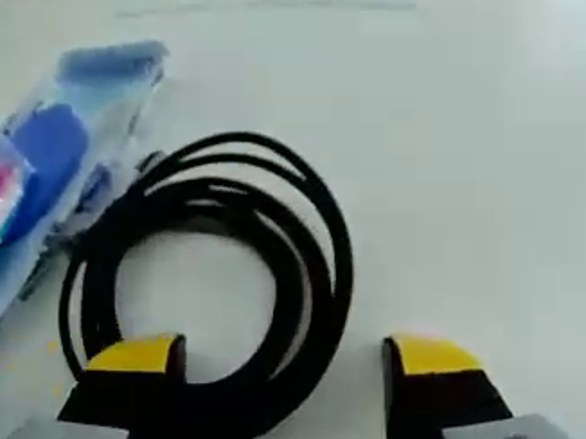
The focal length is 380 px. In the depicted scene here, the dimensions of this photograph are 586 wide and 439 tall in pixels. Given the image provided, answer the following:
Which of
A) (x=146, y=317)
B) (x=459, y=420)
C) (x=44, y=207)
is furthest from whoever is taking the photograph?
(x=44, y=207)

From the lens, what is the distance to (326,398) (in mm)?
116

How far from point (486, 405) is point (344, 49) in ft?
0.72

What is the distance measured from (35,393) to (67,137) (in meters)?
0.14

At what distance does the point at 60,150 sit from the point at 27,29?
0.30 metres

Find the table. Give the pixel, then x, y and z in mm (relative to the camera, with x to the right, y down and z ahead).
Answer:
(561, 108), at (166, -62, 185)

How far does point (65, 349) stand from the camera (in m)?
0.12

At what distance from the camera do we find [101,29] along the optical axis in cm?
28.7

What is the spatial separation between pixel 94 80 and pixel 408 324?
0.738 feet

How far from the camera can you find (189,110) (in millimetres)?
203

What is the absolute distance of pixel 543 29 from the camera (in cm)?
24.1

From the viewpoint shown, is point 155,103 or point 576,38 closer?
point 155,103

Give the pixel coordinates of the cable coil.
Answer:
(322, 279)

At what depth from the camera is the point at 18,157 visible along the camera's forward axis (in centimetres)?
15.8

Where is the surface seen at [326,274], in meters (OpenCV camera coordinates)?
(0.012, 0.019, 0.133)

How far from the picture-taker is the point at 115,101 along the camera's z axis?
0.640 feet

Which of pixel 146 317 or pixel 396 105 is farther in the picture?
pixel 396 105

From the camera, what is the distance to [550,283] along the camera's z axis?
12.9cm

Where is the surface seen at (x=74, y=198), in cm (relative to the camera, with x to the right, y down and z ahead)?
(-10.0, -0.7, 15.5)
